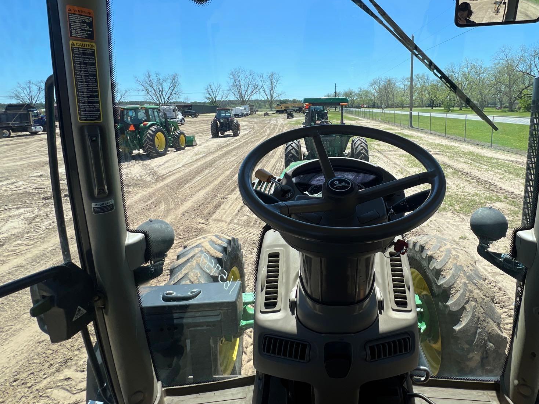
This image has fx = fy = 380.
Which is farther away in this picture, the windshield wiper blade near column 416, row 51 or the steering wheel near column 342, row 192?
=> windshield wiper blade
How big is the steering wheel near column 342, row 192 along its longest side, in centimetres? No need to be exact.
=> 42
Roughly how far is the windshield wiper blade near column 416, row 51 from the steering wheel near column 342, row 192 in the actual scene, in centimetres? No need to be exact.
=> 46
